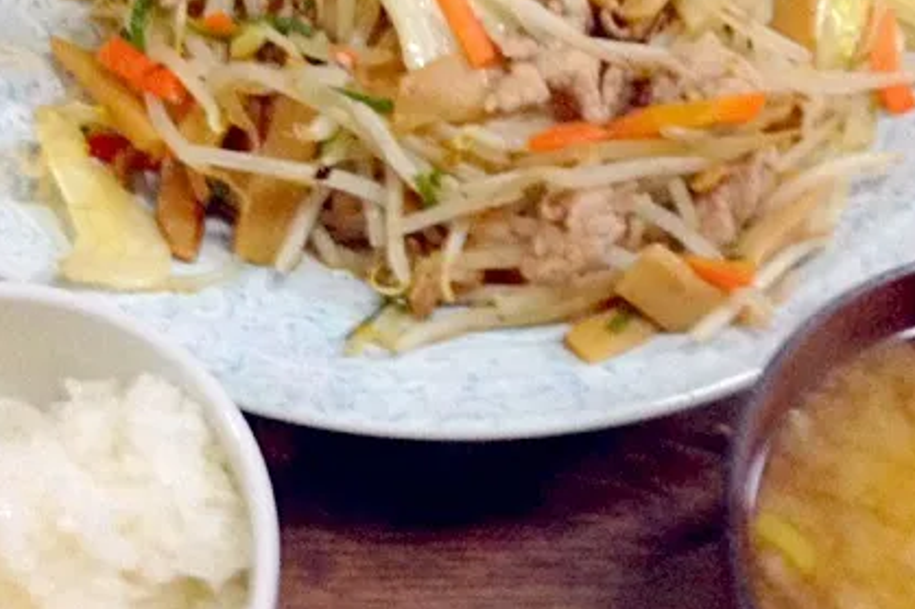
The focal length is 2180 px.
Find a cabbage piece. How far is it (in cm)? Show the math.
Location: (99, 212)
Edge pixels: (42, 108), (140, 289)
Apparent span = sqrt((140 - 42)^2 + (289 - 108)^2) = 206 px
Physical span: about 3.8 cm
Depth = focal length * physical span / apparent span = 2180 * 3.8 / 206 = 40.2 cm
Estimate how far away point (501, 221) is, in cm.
41.7
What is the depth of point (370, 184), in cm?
41.8
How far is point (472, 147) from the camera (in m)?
0.416
